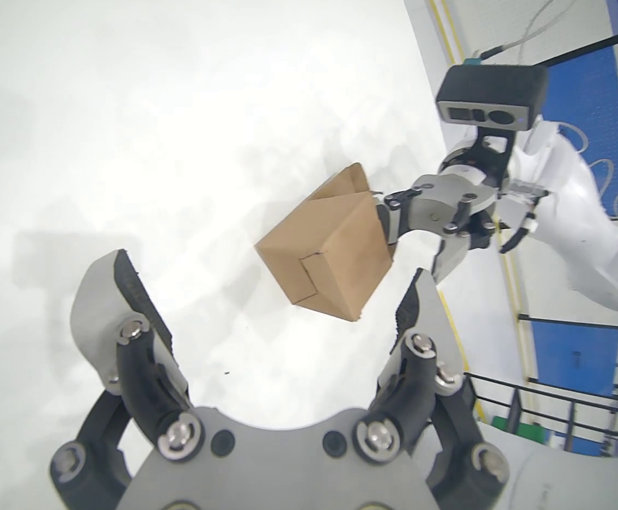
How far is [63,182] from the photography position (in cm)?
14.3

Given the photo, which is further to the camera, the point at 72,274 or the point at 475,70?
the point at 475,70

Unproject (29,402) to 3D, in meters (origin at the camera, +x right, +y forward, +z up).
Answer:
(-0.163, 0.124, -0.087)

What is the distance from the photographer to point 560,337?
2946 mm

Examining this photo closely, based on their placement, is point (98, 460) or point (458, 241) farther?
point (458, 241)

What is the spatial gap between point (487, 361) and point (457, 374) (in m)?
3.24

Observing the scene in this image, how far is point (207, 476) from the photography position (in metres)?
0.05

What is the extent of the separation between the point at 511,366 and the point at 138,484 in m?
4.17

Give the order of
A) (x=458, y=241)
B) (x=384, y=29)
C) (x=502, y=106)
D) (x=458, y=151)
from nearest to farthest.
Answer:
(x=502, y=106) → (x=458, y=241) → (x=458, y=151) → (x=384, y=29)

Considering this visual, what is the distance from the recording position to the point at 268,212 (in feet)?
0.85

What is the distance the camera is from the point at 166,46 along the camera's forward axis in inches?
7.49

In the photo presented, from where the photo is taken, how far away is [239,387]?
0.23 meters

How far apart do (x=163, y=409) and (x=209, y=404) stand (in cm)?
18.1

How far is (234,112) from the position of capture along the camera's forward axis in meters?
0.23

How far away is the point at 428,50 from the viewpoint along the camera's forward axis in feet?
6.93

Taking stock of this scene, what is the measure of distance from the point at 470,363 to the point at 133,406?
2.88 metres

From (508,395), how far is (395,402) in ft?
10.95

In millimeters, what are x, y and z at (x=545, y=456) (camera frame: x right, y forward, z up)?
(366, 387, -308)

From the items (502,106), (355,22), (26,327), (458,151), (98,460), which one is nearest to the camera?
(98,460)

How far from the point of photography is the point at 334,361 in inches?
13.07

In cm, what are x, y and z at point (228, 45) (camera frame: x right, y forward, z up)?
(-7.3, 22.9, 19.3)

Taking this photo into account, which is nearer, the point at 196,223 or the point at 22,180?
the point at 22,180

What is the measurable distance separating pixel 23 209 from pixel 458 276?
8.520ft
